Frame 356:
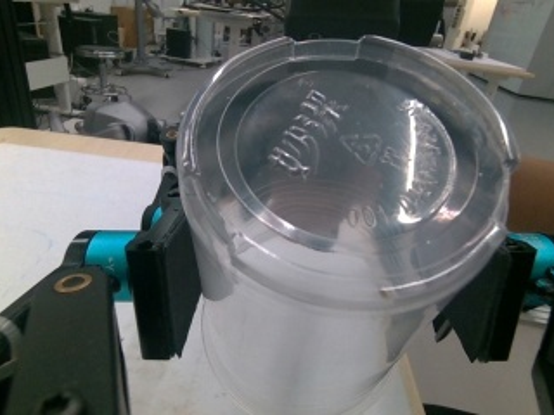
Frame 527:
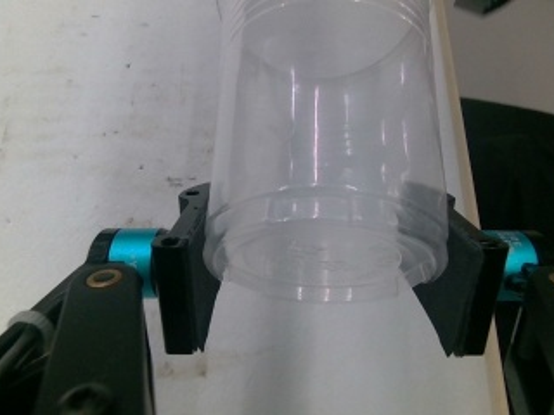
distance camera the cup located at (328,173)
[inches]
3.0
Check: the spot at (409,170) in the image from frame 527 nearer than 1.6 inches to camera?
no
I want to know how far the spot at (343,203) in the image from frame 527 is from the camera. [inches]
3.0
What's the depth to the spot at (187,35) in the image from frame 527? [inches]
9.4
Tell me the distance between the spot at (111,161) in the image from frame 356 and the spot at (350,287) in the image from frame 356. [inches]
20.5
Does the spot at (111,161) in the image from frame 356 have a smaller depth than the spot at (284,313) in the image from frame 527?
no
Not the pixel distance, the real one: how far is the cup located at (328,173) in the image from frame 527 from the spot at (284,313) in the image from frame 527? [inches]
5.1
